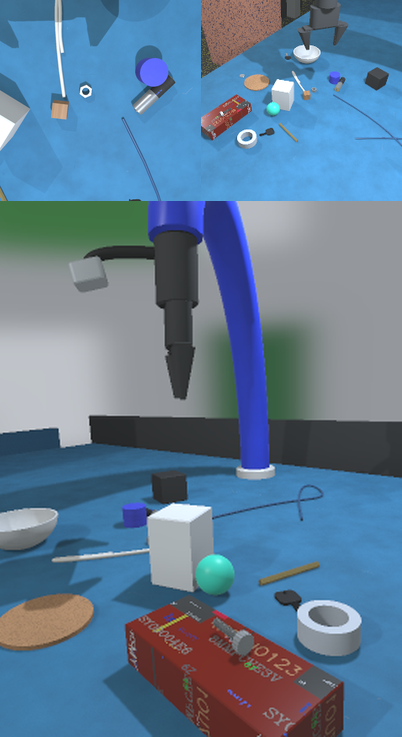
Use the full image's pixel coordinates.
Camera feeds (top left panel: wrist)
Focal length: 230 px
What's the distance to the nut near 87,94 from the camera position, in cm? 32.8
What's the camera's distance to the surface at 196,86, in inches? 13.6
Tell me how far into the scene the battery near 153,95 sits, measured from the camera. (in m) 0.324
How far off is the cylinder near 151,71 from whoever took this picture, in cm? 30.6
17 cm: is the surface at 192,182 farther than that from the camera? yep
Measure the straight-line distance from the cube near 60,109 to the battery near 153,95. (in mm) 129
